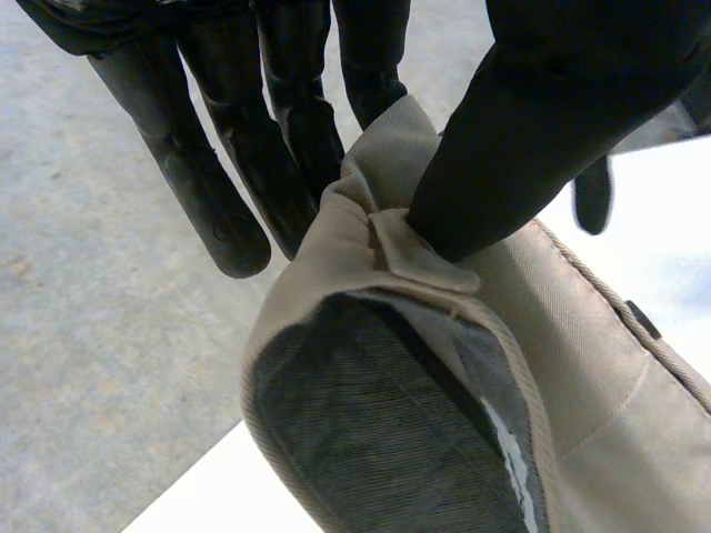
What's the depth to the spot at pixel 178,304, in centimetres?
72.1 cm

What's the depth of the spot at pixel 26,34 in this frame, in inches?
24.2 in

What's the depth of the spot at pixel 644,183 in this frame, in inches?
26.9 in

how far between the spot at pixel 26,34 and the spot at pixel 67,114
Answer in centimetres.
11.4 cm

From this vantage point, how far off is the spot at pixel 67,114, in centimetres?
64.0 cm

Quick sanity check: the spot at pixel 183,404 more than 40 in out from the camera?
no

